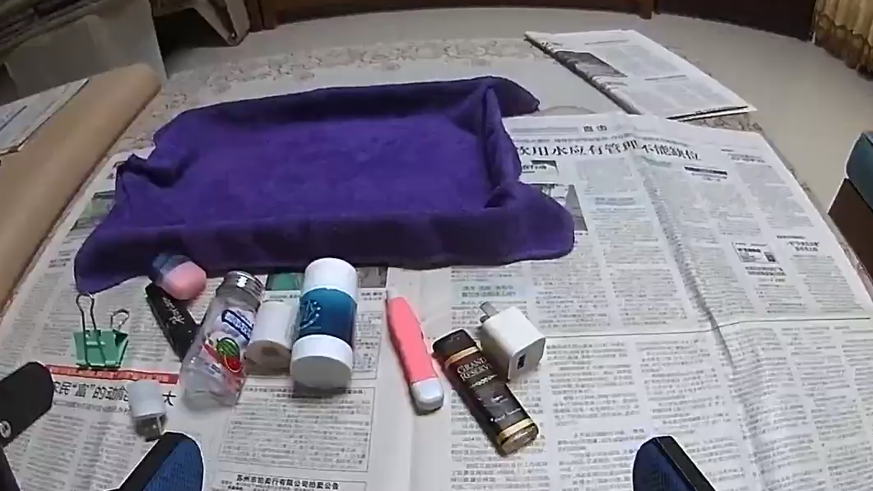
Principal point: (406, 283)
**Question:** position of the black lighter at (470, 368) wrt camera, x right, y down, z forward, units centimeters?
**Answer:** 2.9, 4.2, 28.3

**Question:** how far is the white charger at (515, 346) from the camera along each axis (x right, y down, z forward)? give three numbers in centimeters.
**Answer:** 5.3, 2.9, 27.3

